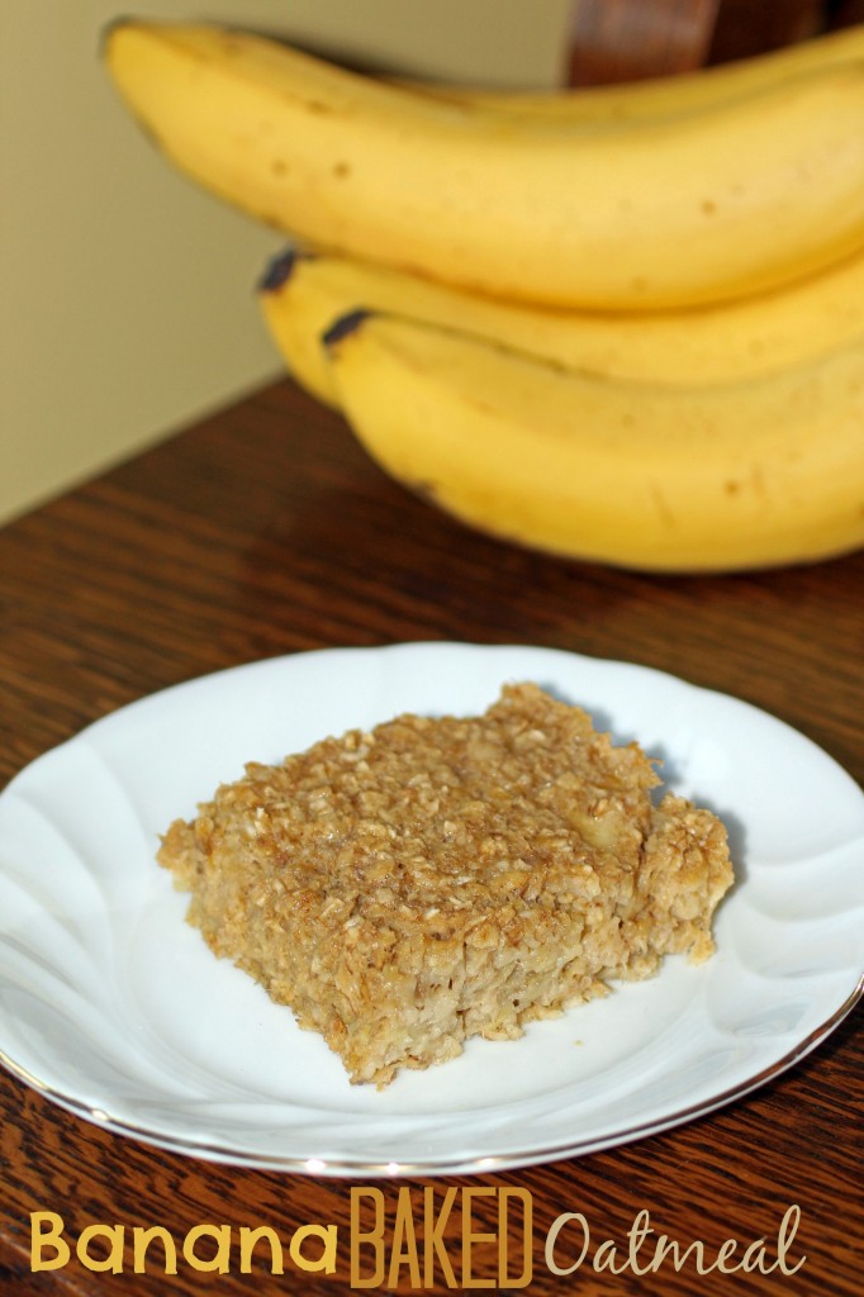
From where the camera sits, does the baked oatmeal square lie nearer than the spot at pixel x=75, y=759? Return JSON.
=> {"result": true}
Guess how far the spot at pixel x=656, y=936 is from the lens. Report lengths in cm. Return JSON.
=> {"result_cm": 39.6}
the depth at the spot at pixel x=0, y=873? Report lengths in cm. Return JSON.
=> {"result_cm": 40.9}
